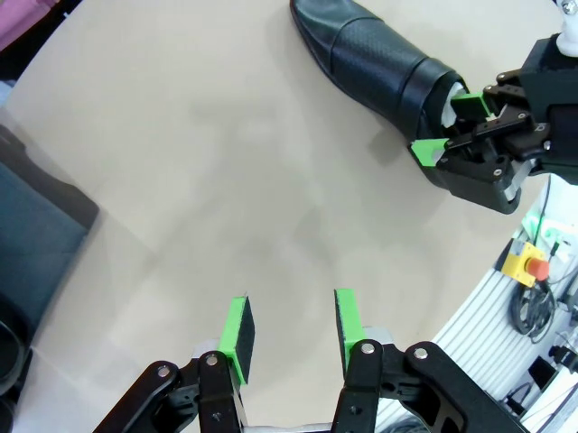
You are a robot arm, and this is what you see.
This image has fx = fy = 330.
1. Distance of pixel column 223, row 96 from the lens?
29.8 centimetres
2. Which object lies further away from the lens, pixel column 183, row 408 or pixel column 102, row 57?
Pixel column 102, row 57
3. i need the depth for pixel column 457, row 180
19.8 centimetres
